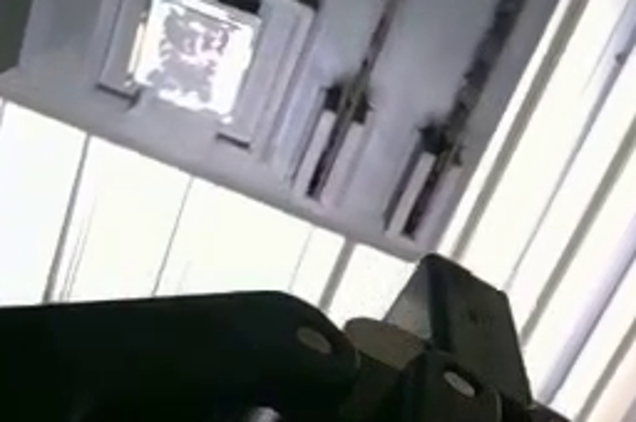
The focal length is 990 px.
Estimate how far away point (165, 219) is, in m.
0.372
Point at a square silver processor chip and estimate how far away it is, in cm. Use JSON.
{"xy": [199, 40], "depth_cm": 32.0}
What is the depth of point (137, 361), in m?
0.095
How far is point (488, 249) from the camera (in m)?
0.378
